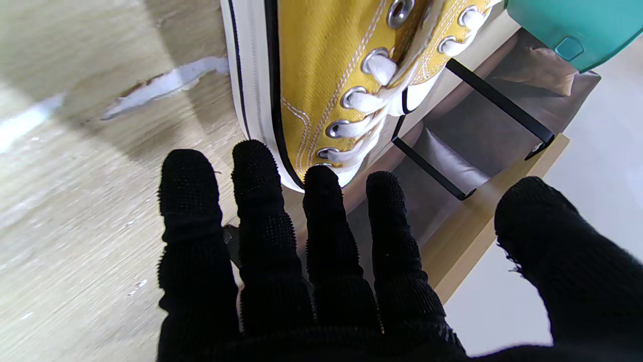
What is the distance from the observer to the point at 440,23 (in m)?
0.09

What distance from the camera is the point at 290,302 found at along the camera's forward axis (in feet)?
0.27

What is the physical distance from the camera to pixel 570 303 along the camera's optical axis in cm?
6.3

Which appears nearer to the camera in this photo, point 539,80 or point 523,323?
point 523,323

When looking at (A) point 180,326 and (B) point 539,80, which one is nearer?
(A) point 180,326

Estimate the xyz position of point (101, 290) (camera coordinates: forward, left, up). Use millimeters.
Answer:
(165, 138, -68)

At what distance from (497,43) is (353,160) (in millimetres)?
570

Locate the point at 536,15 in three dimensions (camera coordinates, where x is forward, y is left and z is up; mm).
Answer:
(354, -273, 213)

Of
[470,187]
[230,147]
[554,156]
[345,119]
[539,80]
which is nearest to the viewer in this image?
[345,119]

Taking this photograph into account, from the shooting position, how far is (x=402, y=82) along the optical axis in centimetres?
10.8

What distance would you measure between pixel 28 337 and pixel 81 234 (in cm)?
8.0

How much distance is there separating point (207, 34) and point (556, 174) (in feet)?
1.90

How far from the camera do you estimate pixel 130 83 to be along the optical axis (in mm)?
94

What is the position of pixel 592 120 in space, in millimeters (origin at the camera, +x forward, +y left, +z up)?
(516, -504, 110)

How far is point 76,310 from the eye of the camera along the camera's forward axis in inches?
6.30

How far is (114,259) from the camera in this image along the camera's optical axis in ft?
0.51

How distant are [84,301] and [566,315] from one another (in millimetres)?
225

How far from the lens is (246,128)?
5.41 inches

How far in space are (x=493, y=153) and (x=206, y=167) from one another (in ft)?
1.75

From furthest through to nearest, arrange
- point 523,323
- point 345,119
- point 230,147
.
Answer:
point 523,323 > point 230,147 > point 345,119

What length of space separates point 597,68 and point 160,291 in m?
0.86

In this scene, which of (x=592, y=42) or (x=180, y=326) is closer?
(x=180, y=326)

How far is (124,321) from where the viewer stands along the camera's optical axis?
0.706 feet
